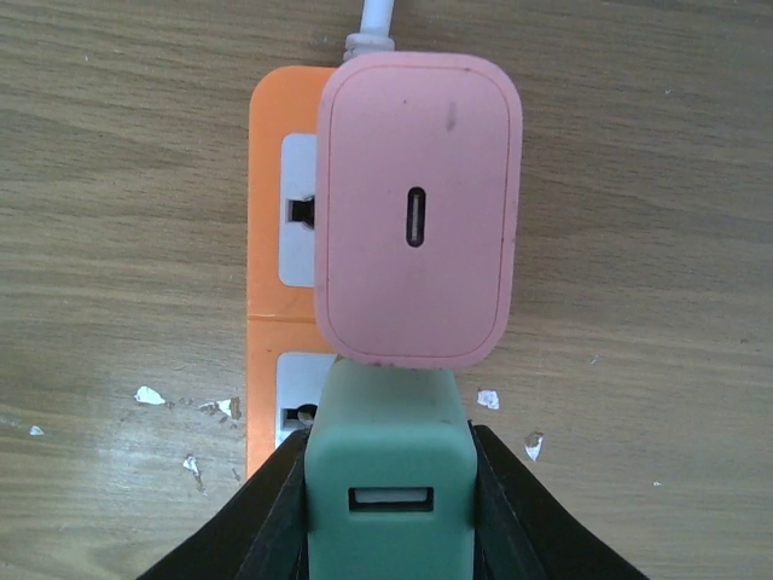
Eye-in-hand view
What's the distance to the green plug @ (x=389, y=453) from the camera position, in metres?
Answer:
About 0.070 m
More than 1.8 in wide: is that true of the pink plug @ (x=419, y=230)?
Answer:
No
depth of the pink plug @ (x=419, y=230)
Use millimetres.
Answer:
About 62 mm
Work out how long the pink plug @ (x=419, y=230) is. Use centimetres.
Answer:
About 4.1 cm
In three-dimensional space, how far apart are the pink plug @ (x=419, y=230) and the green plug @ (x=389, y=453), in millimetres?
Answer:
About 33 mm
